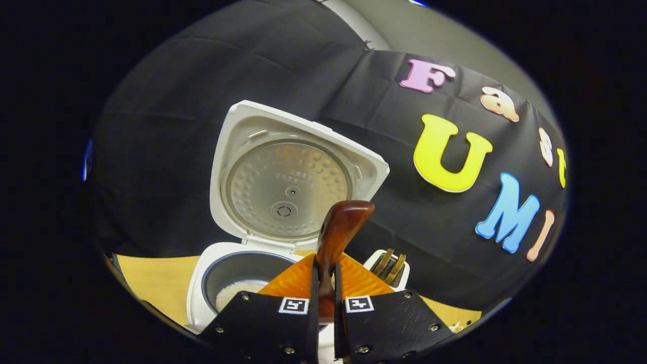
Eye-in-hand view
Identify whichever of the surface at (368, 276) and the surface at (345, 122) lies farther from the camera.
the surface at (345, 122)

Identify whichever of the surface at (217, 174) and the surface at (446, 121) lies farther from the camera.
the surface at (446, 121)

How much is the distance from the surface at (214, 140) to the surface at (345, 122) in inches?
about 28.7 inches

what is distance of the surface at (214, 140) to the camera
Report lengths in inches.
about 28.1 inches

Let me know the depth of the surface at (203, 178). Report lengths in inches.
about 27.7 inches

